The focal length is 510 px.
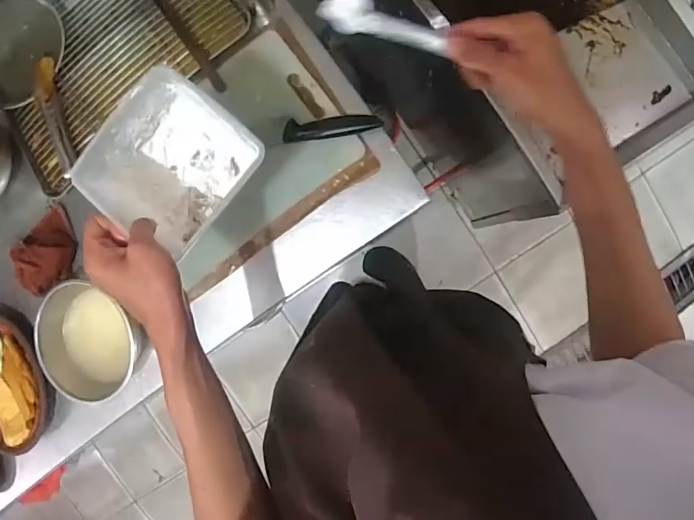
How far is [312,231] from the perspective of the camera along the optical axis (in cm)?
67.1

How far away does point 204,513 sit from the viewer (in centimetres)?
40.7

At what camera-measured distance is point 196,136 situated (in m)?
0.533

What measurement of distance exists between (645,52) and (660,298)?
54.0 cm

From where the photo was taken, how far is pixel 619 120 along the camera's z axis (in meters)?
0.682

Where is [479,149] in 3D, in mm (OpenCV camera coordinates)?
(355, -306, 1324)

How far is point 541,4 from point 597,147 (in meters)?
0.543

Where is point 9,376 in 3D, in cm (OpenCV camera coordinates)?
(-56.7, 17.6, 68.8)

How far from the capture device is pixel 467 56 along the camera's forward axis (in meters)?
0.366

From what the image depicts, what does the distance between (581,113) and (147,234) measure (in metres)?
0.357

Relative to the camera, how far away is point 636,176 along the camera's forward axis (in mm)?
1459

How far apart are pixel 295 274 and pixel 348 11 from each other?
382 millimetres

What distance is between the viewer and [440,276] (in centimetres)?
153.4

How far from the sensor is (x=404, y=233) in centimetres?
150.4

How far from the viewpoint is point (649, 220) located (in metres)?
1.454

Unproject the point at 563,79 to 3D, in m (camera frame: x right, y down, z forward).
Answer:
(0.154, -0.135, 0.328)

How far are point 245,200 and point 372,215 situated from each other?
16.9cm
